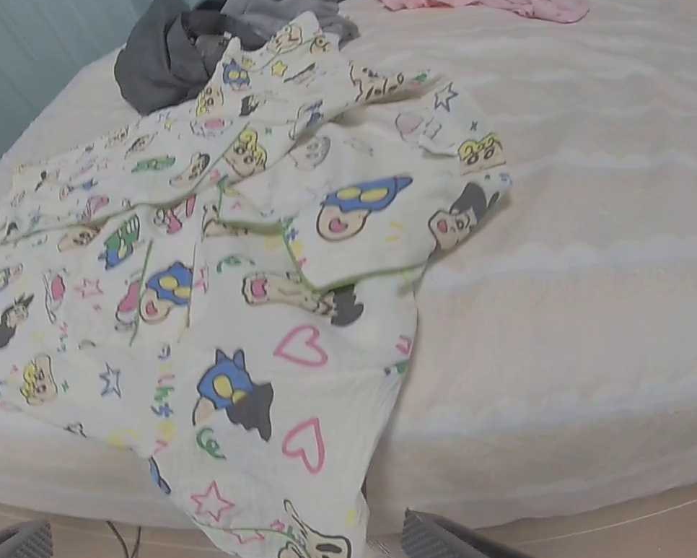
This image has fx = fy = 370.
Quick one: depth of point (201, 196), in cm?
28.0 cm
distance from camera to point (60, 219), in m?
0.327 m
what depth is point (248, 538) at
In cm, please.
17.4 cm
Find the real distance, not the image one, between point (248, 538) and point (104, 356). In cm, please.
14.5 cm
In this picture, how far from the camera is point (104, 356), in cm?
19.8 cm
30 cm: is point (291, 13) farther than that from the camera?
yes
